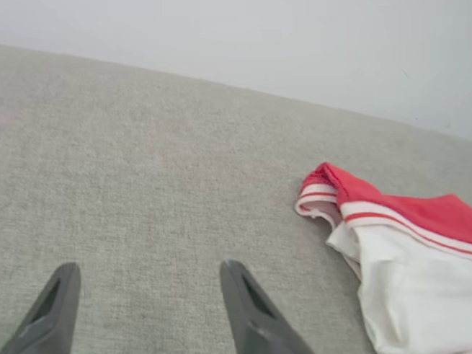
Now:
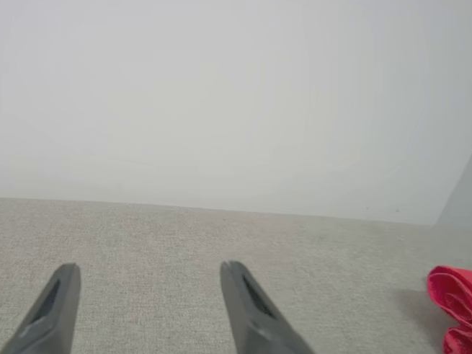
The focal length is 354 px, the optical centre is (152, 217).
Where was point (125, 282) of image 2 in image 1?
[161, 172]
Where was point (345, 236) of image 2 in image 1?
[428, 144]
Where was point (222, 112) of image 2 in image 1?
out of view
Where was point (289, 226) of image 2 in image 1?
[360, 121]
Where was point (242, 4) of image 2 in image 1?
out of view
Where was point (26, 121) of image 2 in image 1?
out of view
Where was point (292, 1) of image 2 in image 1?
out of view
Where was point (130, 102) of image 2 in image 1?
out of view
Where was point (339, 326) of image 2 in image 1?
hidden
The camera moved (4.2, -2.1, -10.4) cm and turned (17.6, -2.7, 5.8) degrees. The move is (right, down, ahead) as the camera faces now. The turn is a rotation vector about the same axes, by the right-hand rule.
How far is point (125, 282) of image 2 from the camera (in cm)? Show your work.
Same point in image 1: (161, 172)
Lens distortion: small
Corrected for the turn = (161, 172) rotated by (-17.6, 2.7, -5.8) degrees = (179, 280)
Parallax in x = 179 - 125 = 54 px
Pixels from centre = 179 - 152 = 27 px
Depth = (focal length * move right - pixels from centre * move ahead) / parallax = (354 * 4.2 - 27 * (-10.4)) / 54 = (1486.8 - (-280.8)) / 54 = 1767.6 / 54 = 32.7 cm
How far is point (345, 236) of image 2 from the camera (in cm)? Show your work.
Same point in image 1: (428, 144)
Lens distortion: too large to triangulate
Depth by eye ~ 44.4 cm
